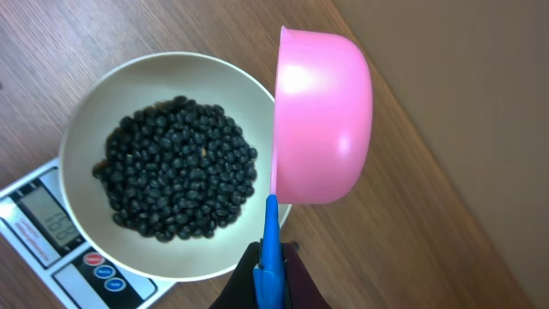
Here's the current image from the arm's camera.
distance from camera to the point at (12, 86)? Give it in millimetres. 253
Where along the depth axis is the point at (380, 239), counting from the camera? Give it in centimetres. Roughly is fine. 38
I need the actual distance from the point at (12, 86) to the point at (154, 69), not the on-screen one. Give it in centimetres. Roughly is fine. 15
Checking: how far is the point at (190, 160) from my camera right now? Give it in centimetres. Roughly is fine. 24
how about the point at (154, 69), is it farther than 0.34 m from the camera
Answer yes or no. No.
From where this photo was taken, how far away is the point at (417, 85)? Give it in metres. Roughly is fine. 0.40
